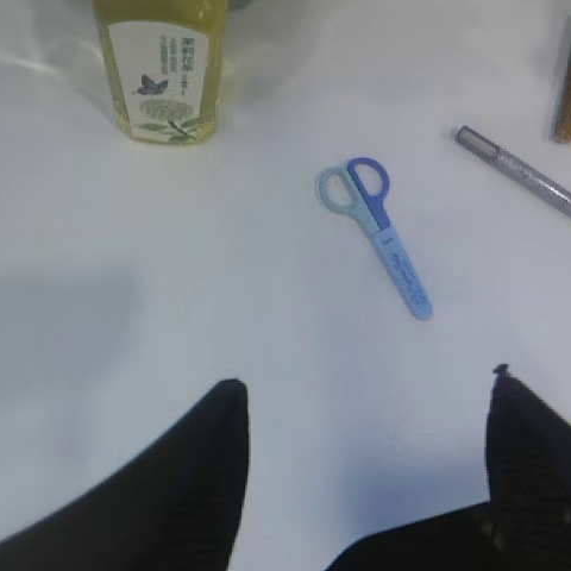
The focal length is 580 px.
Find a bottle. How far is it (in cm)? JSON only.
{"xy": [161, 44], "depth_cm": 27.1}
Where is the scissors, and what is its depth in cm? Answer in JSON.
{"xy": [364, 207], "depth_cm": 40.0}
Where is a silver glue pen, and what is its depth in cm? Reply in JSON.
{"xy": [470, 139], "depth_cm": 43.5}
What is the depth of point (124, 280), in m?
0.35
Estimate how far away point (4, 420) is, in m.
0.32
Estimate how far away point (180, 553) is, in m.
0.08
